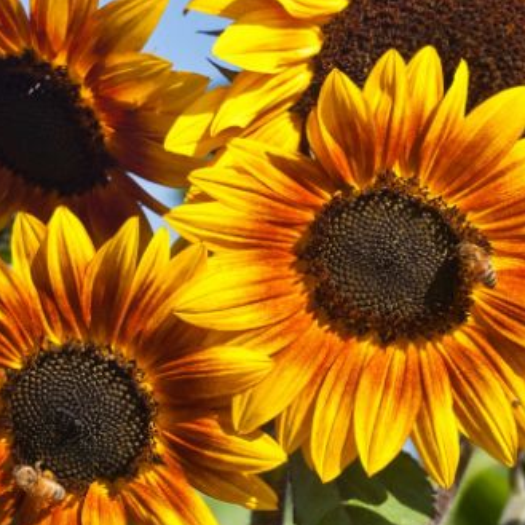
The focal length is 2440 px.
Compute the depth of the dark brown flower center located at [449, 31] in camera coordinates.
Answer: 675 millimetres.
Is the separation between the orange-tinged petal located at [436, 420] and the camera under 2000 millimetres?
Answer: Yes.
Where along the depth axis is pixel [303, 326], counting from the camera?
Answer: 663 millimetres.
